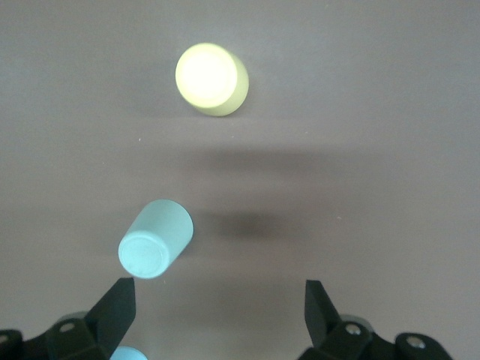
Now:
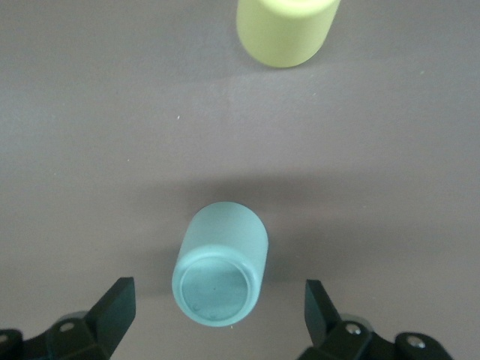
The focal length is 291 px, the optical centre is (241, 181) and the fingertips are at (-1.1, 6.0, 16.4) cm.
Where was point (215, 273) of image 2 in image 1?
[143, 247]
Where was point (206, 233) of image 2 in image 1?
[144, 222]
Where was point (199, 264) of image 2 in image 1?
[134, 241]
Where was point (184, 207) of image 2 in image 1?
[139, 199]
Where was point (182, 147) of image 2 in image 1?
[141, 159]
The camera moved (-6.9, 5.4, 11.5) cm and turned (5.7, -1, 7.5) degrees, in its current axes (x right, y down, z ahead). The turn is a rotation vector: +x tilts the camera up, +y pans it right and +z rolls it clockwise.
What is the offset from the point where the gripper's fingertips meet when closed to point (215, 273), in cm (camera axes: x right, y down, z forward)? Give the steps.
Match in image 1: (143, 247)
Lens distortion: small
With the camera's turn undone = (143, 247) rotated by (-5.7, 1, -7.5) degrees = (157, 290)
Shift in x = 157 - 215 = -58 px
Pixels from centre = 157 - 241 = -84 px
Depth = (focal length × move right - pixels from centre × move ahead) / shift = (291 × (-6.9) - (-84) × 11.5) / (-58) = (-2007.9 - (-966)) / (-58) = -1041.9 / (-58) = 18.0 cm
Right of the camera = (x - centre x) × depth / focal length = (215 - 241) × 18.0 / 291 = -1.6 cm
Down from the camera = (y - centre y) × depth / focal length = (273 - 181) × 18.0 / 291 = 5.7 cm
Offset = (right, down, depth) - fingertips = (-1.6, 5.7, 18.0) - (-1.1, 6.0, 16.4) = (-0.5, -0.3, 1.6) cm
Is that point where the fingertips would close? no
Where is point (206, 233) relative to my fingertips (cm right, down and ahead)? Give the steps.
Match in image 1: (144, 222)
Lens distortion: small
With the camera's turn undone = (144, 222) rotated by (-5.7, 1, -7.5) degrees = (156, 264)
Shift in x = 156 - 206 = -50 px
Pixels from centre = 156 - 241 = -85 px
Depth = (focal length × move right - pixels from centre × move ahead) / shift = (291 × (-6.9) - (-85) × 11.5) / (-50) = (-2007.9 - (-977.5)) / (-50) = -1030.4 / (-50) = 20.6 cm
Right of the camera = (x - centre x) × depth / focal length = (206 - 241) × 20.6 / 291 = -2.5 cm
Down from the camera = (y - centre y) × depth / focal length = (233 - 181) × 20.6 / 291 = 3.7 cm
Offset = (right, down, depth) - fingertips = (-2.5, 3.7, 20.6) - (-1.1, 6.0, 16.4) = (-1.4, -2.3, 4.2) cm
Is that point where the fingertips would close? no
